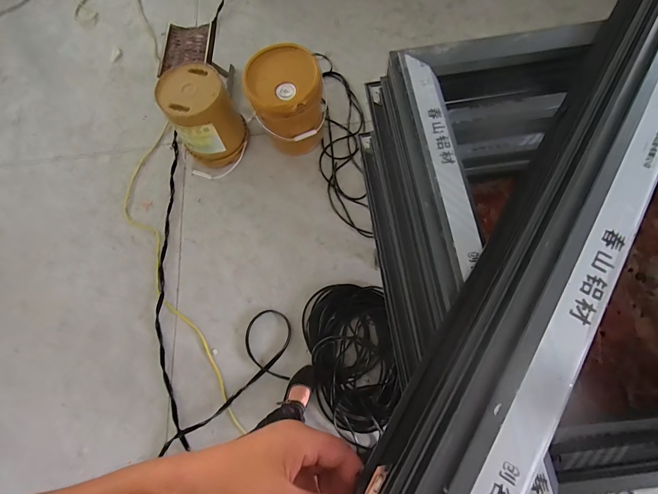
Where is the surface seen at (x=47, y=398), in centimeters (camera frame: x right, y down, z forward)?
(-109.2, 59.0, 126.1)

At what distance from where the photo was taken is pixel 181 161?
5.170 ft

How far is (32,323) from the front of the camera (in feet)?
4.20

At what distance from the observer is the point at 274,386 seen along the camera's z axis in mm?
1253

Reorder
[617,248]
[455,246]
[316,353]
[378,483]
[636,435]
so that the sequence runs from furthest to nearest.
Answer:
1. [316,353]
2. [636,435]
3. [455,246]
4. [378,483]
5. [617,248]

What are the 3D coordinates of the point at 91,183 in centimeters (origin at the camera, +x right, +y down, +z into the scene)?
(-114.8, -30.4, 157.2)

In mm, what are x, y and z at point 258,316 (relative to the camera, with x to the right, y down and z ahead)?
(-296, 292, 1362)

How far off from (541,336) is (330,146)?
1.47 meters

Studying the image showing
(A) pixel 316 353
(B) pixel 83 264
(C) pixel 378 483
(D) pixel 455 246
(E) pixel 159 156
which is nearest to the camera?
(C) pixel 378 483

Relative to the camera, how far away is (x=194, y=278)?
1429 millimetres

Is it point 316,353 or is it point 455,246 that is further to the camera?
point 316,353

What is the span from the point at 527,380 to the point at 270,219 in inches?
54.26

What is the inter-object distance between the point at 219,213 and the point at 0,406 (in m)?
1.09

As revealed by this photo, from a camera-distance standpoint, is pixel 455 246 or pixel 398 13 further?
pixel 398 13

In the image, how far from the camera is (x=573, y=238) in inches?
8.82

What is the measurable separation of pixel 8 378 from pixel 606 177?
1.83m

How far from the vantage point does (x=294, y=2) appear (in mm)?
1855

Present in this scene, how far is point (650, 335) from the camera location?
0.56m

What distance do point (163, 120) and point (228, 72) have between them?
0.44m

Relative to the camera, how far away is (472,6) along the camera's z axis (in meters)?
1.80

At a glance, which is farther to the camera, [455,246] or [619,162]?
[455,246]

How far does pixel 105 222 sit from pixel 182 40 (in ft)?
2.96

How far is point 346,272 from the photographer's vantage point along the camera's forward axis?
4.587ft
